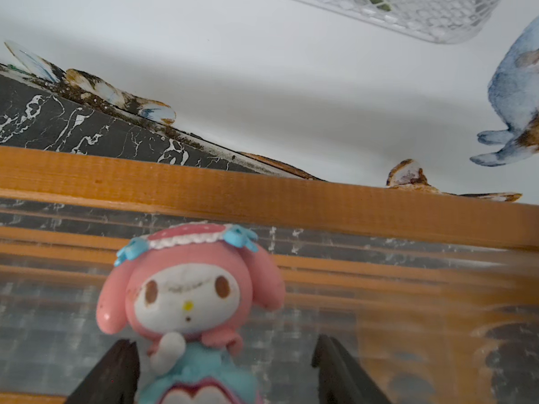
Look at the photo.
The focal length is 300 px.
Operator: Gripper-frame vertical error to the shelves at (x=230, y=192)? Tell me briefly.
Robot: Move 2.3 cm up.
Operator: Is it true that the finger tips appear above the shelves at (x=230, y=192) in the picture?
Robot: No.
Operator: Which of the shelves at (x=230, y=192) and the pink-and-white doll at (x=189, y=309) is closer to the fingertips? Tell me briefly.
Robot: Go with the pink-and-white doll.
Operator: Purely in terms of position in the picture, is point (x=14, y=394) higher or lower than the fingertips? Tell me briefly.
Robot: In the picture, point (x=14, y=394) appears lower than the fingertips.
